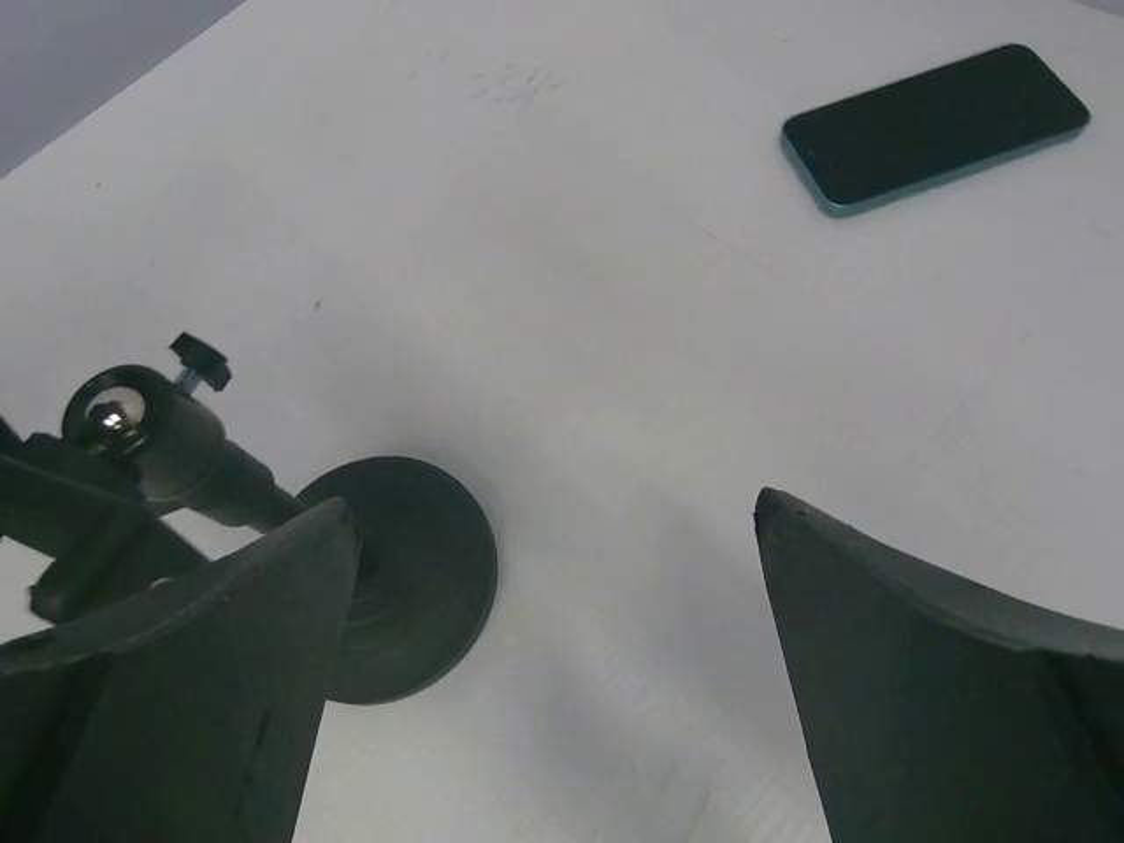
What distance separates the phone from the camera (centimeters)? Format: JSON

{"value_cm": 36.3}

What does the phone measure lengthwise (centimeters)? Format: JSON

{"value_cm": 14.6}

